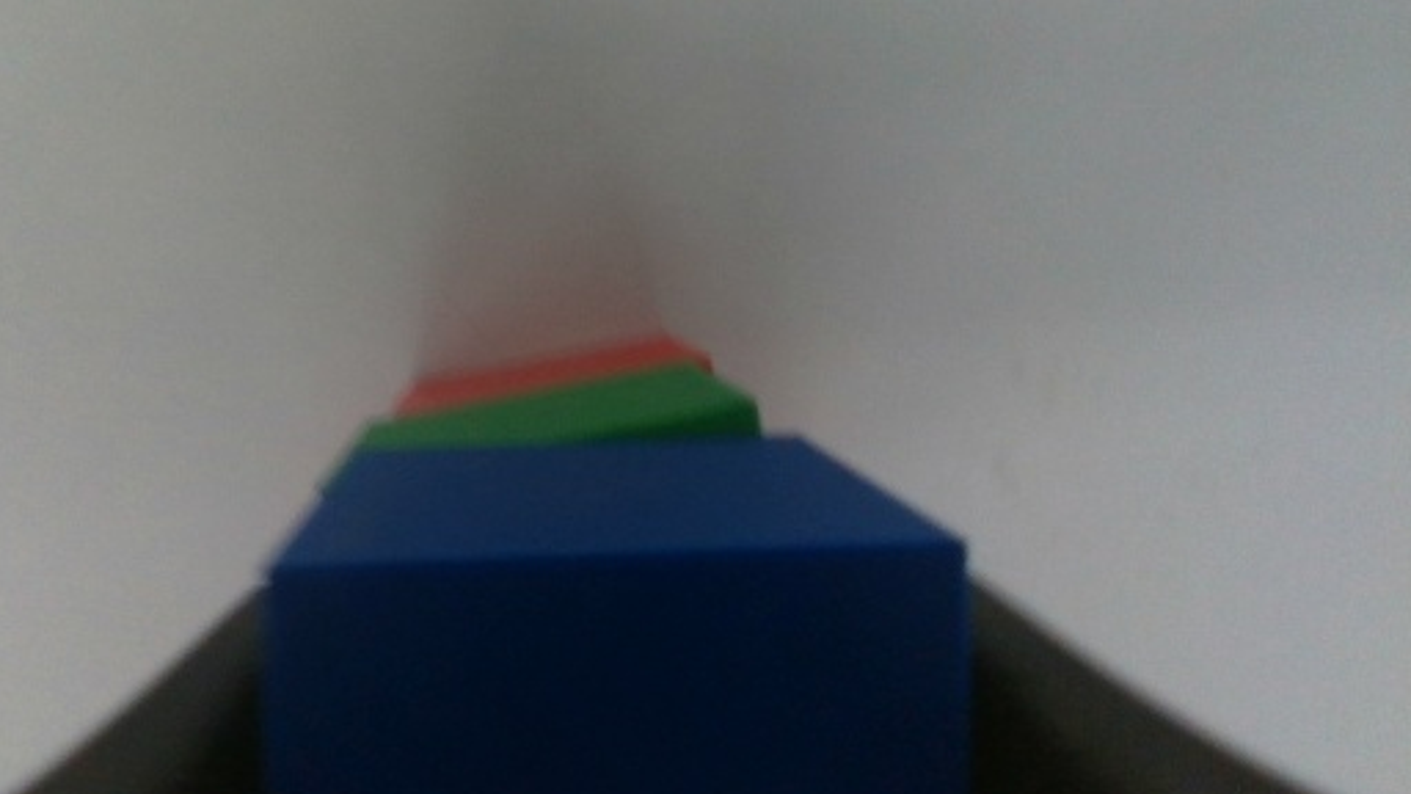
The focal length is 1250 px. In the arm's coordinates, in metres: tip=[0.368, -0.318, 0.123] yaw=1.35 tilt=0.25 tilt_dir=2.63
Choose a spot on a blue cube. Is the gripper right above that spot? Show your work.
Blue cube: pixel (615, 640)
Where the gripper would land: (592, 687)
Gap right in the picture: about 0.000 m
Gap up in the picture: about 0.013 m
Picture right, in the arm's axes = (cos(yaw), sin(yaw)) = (cos(1.35), sin(1.35)) = (0.219, 0.976)
Picture up, in the arm's axes = (-sin(yaw), cos(yaw)) = (-0.976, 0.219)
Move = gap right * picture right + gap up * picture up = 0.000 * (0.219, 0.976) + 0.013 * (-0.976, 0.219) = (-0.013, 0.003) m
New position = tip + move = (0.368, -0.318) + (-0.013, 0.003) = (0.355, -0.315) m
Length of the move = sqrt((-0.013)^2 + 0.003^2) = 0.013 m
Lined up (within 0.02 m)? 0.013 < 0.02, so yes
